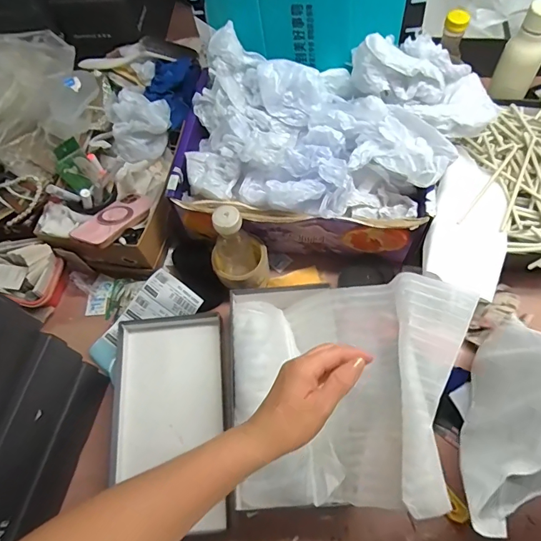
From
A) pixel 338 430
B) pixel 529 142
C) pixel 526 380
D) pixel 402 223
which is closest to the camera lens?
pixel 526 380

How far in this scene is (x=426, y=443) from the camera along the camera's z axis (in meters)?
0.439

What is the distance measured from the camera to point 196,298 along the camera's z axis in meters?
0.705

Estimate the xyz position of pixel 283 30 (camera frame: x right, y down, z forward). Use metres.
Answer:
(0.021, -0.388, 0.684)

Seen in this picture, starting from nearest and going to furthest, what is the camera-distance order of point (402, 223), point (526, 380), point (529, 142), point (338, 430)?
1. point (526, 380)
2. point (338, 430)
3. point (402, 223)
4. point (529, 142)

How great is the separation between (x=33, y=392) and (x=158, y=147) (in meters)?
0.469

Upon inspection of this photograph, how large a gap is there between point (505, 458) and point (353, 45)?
2.003ft

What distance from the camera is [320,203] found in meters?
0.630

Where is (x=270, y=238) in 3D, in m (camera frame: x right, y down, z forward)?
(0.001, -0.053, 0.716)

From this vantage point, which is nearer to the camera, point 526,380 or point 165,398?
point 526,380

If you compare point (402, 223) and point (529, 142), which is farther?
point (529, 142)

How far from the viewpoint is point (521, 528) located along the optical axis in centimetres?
55.4

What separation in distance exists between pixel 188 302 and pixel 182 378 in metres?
0.122

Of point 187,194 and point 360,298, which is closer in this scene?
point 360,298

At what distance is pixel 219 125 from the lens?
2.366 feet

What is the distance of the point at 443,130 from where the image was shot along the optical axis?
0.634 m

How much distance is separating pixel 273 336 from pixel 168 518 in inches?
11.76

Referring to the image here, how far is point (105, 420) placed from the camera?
654 millimetres

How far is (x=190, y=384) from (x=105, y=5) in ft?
2.528

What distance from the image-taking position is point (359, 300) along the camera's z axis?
0.621 metres

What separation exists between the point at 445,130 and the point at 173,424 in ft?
1.976

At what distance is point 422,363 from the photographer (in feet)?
1.637

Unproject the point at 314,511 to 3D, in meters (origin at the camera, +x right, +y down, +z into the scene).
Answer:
(0.061, 0.331, 0.583)
